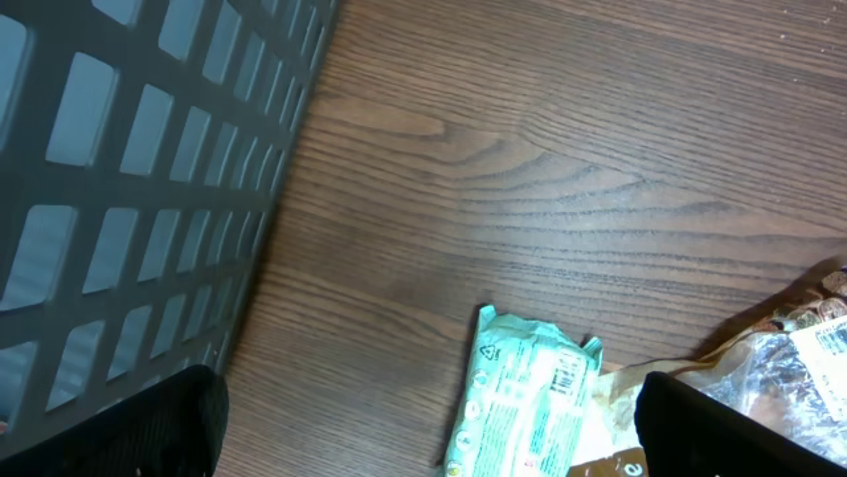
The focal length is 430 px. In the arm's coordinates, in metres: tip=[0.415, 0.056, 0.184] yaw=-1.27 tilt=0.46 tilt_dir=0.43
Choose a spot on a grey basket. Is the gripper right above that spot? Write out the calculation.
Grey basket: pixel (154, 86)
Where the gripper would land: (441, 291)
Offset right in the picture ≈ -0.078 m
Offset up in the picture ≈ 0.076 m
Picture right, in the arm's axes = (cos(yaw), sin(yaw)) = (cos(-1.27), sin(-1.27)) = (0.296, -0.955)
Picture up, in the arm's axes = (-sin(yaw), cos(yaw)) = (0.955, 0.296)
Move = offset right * picture right + offset up * picture up = -0.078 * (0.296, -0.955) + 0.076 * (0.955, 0.296) = (0.049, 0.097) m
Goal = tip + move = (0.415, 0.056) + (0.049, 0.097) = (0.464, 0.153) m
Length of the move = sqrt(0.049^2 + 0.097^2) = 0.109 m
Lined up (within 0.02 m)? 0.109 >= 0.02, so no
